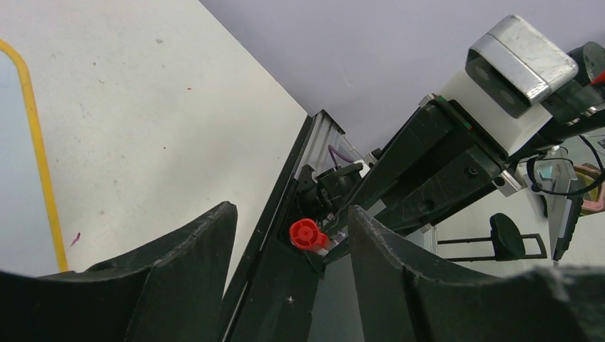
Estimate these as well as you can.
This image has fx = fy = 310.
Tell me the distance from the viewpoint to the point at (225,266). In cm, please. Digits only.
12.9
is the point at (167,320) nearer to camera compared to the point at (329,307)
Yes.
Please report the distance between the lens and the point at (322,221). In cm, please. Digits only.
59.8
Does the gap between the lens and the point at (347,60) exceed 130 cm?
No.
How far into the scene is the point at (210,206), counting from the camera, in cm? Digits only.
47.6
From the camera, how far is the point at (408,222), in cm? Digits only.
20.8
